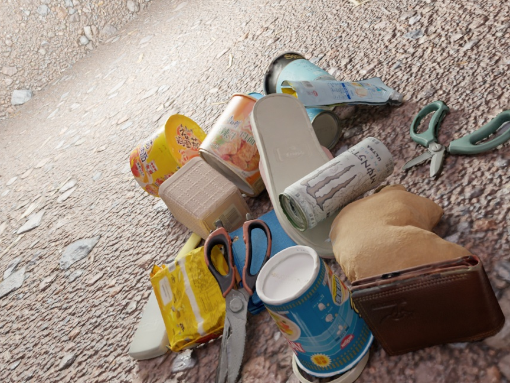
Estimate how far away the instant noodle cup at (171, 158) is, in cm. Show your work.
Opposite edges: (137, 183), (197, 123)
Actual size ≈ 15.5 cm
Apparent size = √((197 − 137)² + (183 − 123)²) = 85 px
Focal length ≈ 540 px
Depth = focal length × actual size / apparent size = 540 × 15.5 / 85 = 98.5 cm
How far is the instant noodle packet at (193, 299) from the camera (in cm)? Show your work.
Opposite edges: (189, 252), (188, 348)
Actual size ≈ 12.5 cm
Apparent size = √((189 − 188)² + (348 − 252)²) = 96 px
Depth = focal length × actual size / apparent size = 540 × 12.5 / 96 = 70.3 cm
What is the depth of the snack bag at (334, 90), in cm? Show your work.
Opposite edges: (282, 92), (390, 88)
Actual size ≈ 17.8 cm
Apparent size = √((390 − 282)² + (92 − 88)²) = 108 px
Depth = focal length × actual size / apparent size = 540 × 17.8 / 108 = 89.0 cm
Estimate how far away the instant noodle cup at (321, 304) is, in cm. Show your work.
Opposite edges: (279, 251), (348, 371)
Actual size ≈ 14.1 cm
Apparent size = √((348 − 279)² + (371 − 251)²) = 138 px
Depth = focal length × actual size / apparent size = 540 × 14.1 / 138 = 55.2 cm
